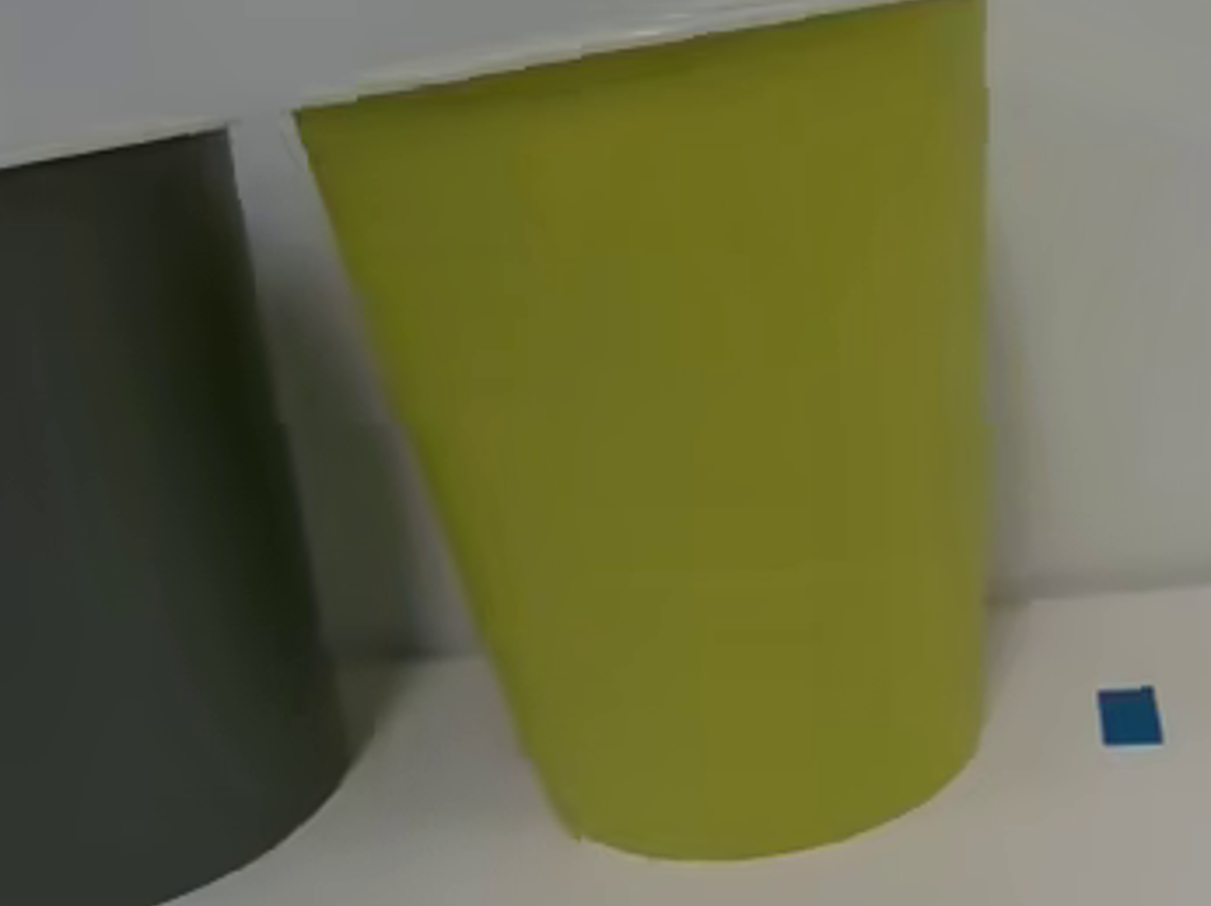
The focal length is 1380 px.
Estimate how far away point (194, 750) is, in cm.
43.9
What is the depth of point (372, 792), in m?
0.499
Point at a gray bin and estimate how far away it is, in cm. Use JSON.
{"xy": [117, 620], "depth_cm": 41.1}
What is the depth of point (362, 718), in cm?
56.3
